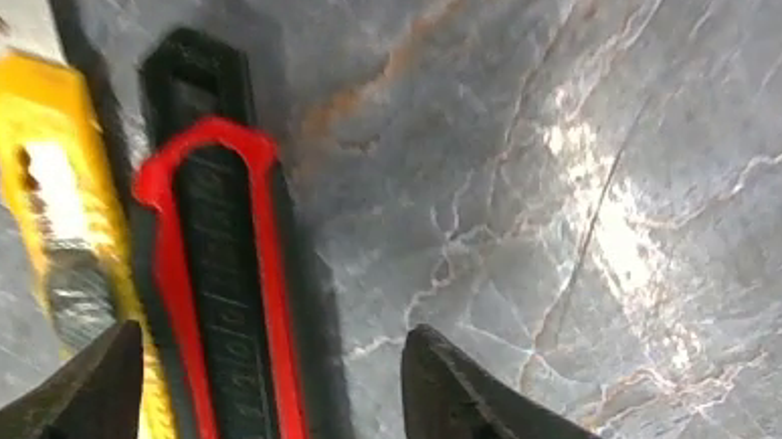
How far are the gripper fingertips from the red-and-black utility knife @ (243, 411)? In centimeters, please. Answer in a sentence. The separation between the fingertips and the red-and-black utility knife @ (243, 411) measures 1.9 centimeters.
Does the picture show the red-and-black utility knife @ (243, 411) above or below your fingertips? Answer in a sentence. In the picture, the red-and-black utility knife @ (243, 411) is below the fingertips.
